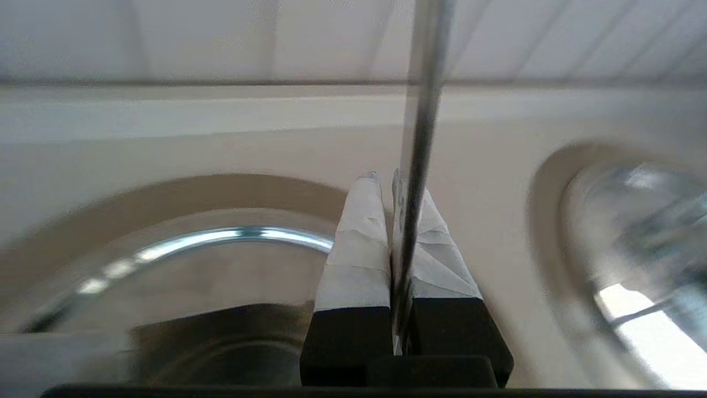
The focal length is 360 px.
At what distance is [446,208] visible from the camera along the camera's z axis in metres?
0.277

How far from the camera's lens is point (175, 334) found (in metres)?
0.178

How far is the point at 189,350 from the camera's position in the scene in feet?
0.578

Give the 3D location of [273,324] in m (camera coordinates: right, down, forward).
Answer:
(-0.043, 0.065, 0.193)

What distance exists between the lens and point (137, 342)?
171 millimetres

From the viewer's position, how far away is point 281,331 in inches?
7.56

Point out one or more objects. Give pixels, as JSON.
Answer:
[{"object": "thin ladle handle", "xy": [422, 111]}]

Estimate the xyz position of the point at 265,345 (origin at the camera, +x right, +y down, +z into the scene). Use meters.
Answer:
(-0.046, 0.074, 0.186)

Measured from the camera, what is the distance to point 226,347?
0.181 m

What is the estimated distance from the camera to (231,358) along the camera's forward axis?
0.179 meters

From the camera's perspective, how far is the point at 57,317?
167 mm
